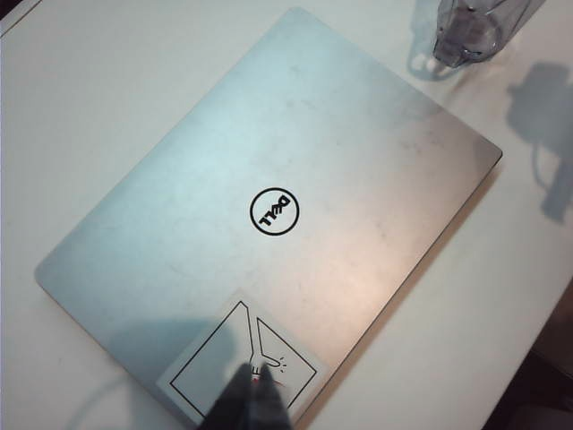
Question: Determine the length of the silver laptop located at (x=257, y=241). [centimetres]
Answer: That's around 32.0 centimetres.

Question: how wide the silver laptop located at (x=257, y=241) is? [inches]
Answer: 8.9 inches or so.

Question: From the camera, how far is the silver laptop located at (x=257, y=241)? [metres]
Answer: Around 0.322 metres.

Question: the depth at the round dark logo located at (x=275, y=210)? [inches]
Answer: Depth: 12.9 inches.

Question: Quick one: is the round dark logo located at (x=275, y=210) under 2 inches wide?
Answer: yes

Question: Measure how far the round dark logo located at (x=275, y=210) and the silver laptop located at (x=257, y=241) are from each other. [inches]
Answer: Roughly 1.2 inches.

